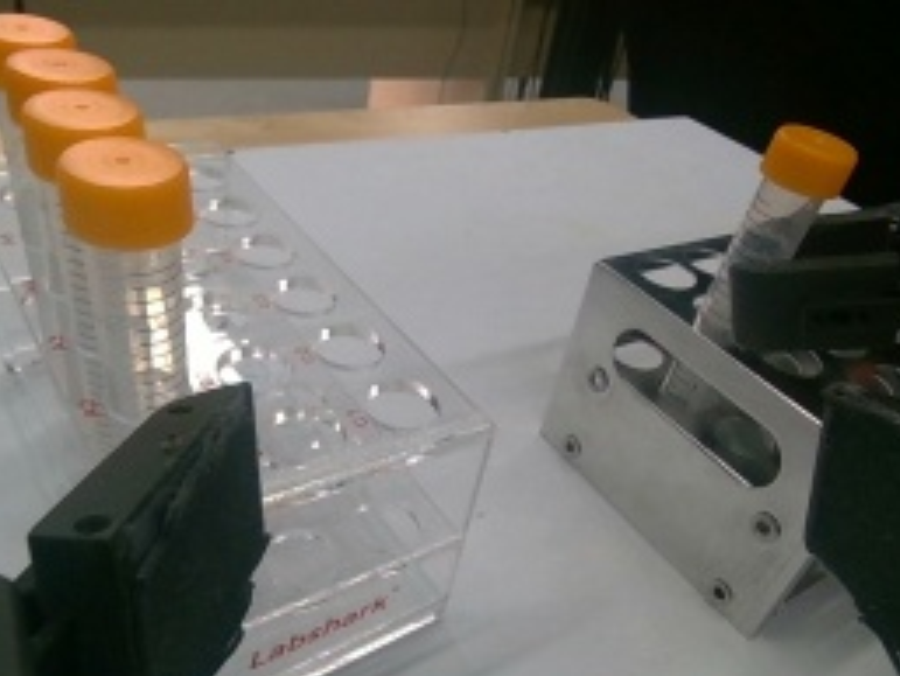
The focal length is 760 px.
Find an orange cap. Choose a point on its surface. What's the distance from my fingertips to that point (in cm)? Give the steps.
Where the fingertips would meet: pixel (526, 433), depth ≈ 11.2 cm
Orange cap: pixel (120, 173), depth ≈ 12.2 cm
Forward = object depth − fingertip depth = 12.2 − 11.2 = 1.0 cm
Right of the fingertips ≈ -6.4 cm
Down from the fingertips ≈ -4.2 cm
Total distance = √(forward² + right² + down²) = √(1.0² + (-6.4)² + (-4.2)²) = 7.7 cm
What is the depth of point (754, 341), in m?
0.202
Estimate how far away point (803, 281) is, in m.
0.189
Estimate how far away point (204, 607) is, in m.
0.080
